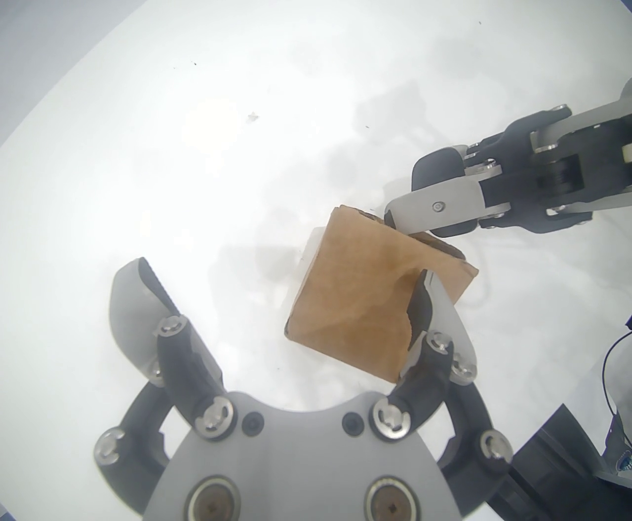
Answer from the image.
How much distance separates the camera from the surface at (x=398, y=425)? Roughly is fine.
Roughly 6 cm
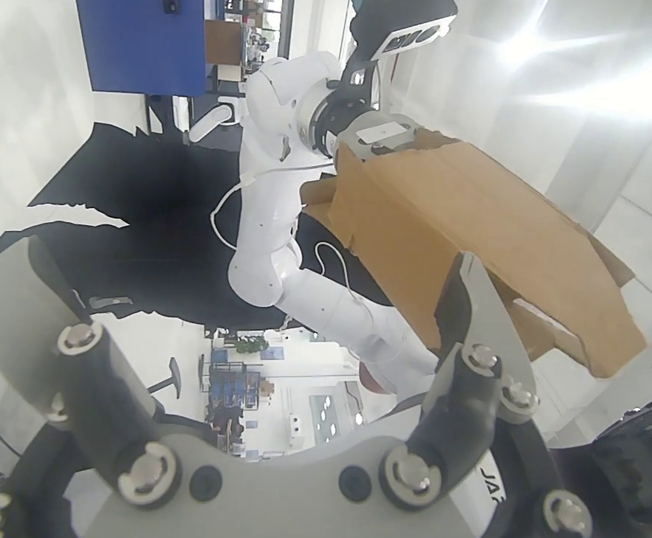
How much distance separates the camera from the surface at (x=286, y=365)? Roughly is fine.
Roughly 622 cm
